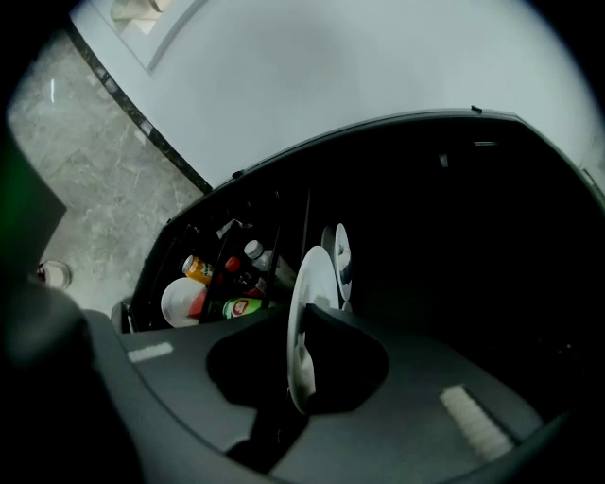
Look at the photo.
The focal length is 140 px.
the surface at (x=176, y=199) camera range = 54.9 centimeters.
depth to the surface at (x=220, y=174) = 57.5 centimeters.
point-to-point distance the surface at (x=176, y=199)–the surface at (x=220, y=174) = 26.2 centimeters.
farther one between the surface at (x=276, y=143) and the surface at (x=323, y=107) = The surface at (x=276, y=143).
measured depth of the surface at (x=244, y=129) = 40.6 centimeters.
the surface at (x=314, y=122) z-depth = 37.3 centimeters.
